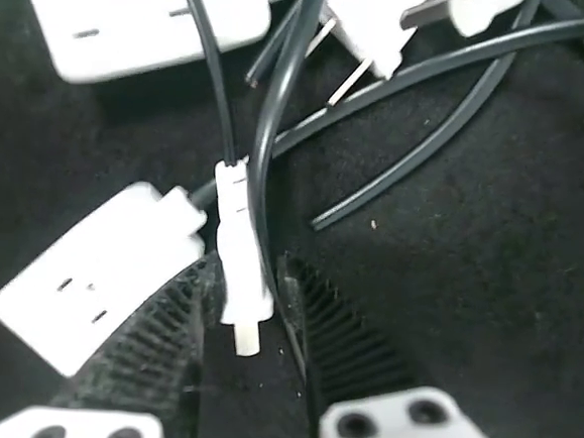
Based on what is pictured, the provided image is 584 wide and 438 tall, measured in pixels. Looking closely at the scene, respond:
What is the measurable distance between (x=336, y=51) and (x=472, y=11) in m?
0.03

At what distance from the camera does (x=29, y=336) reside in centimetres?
11.7

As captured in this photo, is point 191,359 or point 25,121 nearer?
point 191,359

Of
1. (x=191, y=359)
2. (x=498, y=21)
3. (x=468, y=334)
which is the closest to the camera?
(x=191, y=359)

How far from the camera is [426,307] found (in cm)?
13.7

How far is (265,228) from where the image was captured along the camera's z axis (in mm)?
116

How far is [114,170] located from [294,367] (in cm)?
7.9

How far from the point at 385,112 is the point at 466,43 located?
2.6 cm

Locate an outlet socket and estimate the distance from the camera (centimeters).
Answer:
[98,275], 11.4 centimeters

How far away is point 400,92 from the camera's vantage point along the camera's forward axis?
119 millimetres

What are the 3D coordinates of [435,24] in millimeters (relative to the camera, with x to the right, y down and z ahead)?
(36, -49, 115)

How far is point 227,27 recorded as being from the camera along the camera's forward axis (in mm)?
97

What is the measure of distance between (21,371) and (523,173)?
158mm

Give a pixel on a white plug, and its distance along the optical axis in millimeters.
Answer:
[235,223], 117 millimeters

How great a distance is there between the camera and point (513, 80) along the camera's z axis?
11.9 cm

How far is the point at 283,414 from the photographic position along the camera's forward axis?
0.481ft

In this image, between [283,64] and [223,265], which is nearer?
[283,64]

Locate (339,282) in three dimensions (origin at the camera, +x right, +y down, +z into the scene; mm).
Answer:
(14, 18, 134)

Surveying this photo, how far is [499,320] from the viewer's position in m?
0.14
